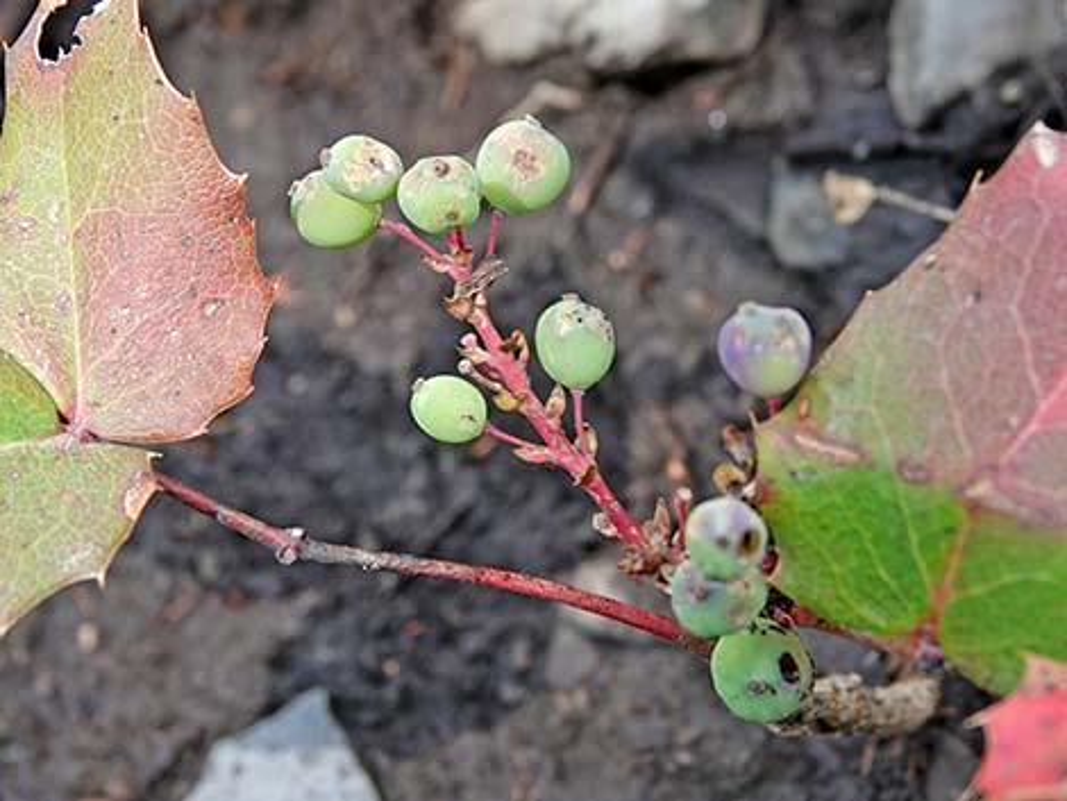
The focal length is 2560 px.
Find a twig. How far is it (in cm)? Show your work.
Pixel: (427, 568)
Edge pixels: (160, 486), (709, 645)
Size in pixels = sqrt((709 - 160)^2 + (645 - 486)^2) = 572 px
Actual size: about 4.8 cm
Depth = focal length * actual size / size in pixels = 2560 * 4.8 / 572 = 21.5 cm
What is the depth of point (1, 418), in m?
0.223
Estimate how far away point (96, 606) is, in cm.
31.7
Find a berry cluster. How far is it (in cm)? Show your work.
Pixel: (577, 368)
Edge pixels: (368, 137), (809, 686)
Size in pixels = sqrt((809 - 368)^2 + (686 - 137)^2) = 704 px
Actual size: about 5.7 cm
Depth = focal length * actual size / size in pixels = 2560 * 5.7 / 704 = 20.7 cm
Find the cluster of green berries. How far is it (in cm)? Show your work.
Pixel: (427, 184)
Edge pixels: (291, 205), (568, 162)
Size in pixels = sqrt((568 - 291)^2 + (205 - 162)^2) = 280 px
Actual size: about 2.3 cm
Depth = focal length * actual size / size in pixels = 2560 * 2.3 / 280 = 21.0 cm
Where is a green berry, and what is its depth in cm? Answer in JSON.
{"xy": [761, 672], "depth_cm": 20.6}
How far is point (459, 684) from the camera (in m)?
0.301
